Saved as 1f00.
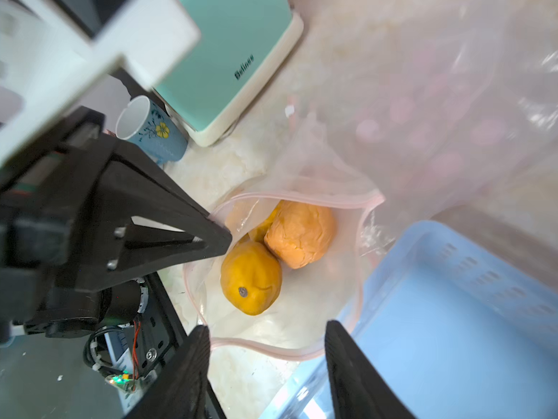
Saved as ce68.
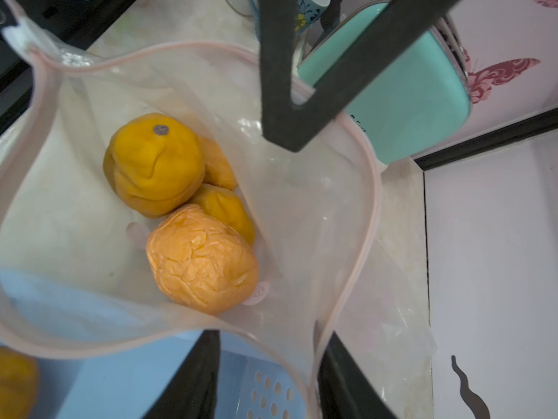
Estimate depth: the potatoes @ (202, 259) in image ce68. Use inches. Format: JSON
{"answer_in": 6.2}
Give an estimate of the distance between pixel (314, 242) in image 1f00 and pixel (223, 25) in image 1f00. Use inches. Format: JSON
{"answer_in": 12.0}
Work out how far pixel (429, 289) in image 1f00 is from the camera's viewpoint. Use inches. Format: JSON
{"answer_in": 9.7}
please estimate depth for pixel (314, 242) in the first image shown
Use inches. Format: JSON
{"answer_in": 9.4}
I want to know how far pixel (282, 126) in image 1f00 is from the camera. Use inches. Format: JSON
{"answer_in": 15.2}
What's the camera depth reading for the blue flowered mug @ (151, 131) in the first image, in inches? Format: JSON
{"answer_in": 15.1}
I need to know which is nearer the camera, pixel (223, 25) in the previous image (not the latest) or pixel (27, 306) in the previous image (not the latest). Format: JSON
{"answer": "pixel (27, 306) in the previous image (not the latest)"}
